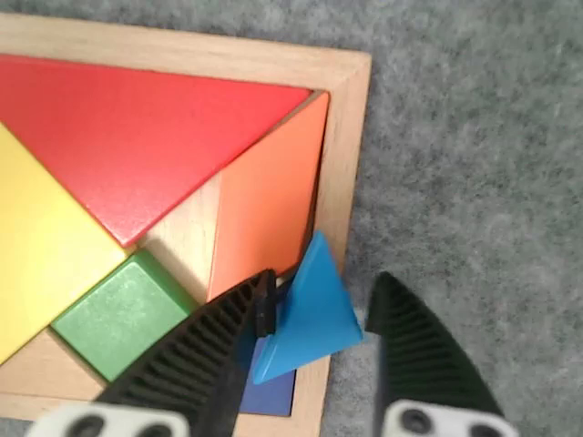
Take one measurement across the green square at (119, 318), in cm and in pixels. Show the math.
Real size ≈ 3.8 cm
Opposite edges: (78, 354), (170, 276)
Apparent size = √((170 − 78)² + (354 − 276)²) = 121 px
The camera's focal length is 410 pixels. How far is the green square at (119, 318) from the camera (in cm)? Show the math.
Depth = focal length × real size ÷ apparent size = 410 × 3.8 ÷ 121 = 12.9 cm
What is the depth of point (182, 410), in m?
0.078
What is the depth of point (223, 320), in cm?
10.3
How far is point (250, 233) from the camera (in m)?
0.117
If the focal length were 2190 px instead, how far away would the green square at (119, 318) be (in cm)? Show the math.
Depth = focal length × real size ÷ apparent size = 2190 × 3.8 ÷ 121 = 68.8 cm
